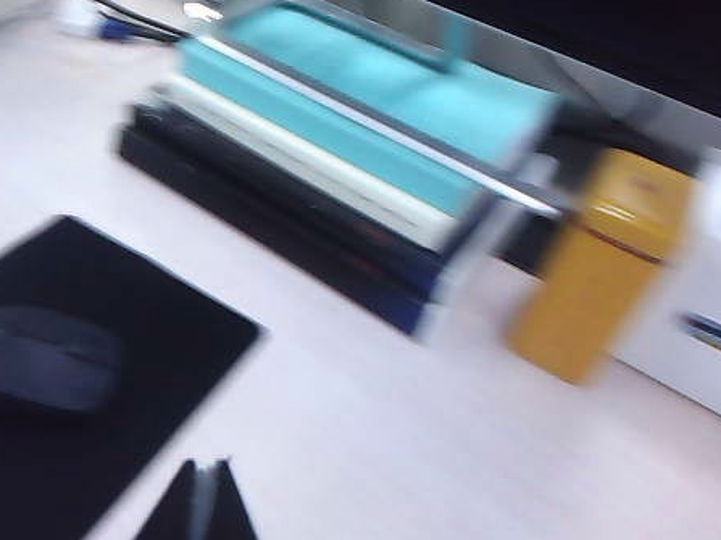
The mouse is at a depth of 39 cm.
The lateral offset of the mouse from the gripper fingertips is 13 cm to the left.
